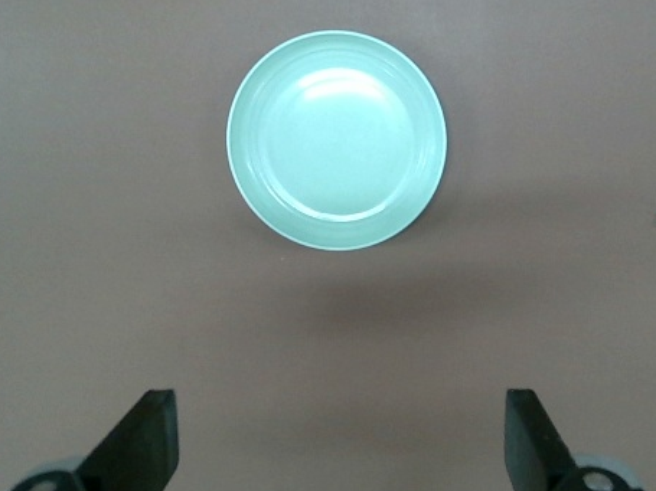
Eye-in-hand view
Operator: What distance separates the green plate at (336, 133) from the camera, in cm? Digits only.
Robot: 52.0
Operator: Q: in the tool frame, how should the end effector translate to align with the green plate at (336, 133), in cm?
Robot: 2.9 left; 8.4 up
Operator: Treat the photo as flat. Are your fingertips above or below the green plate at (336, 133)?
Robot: below
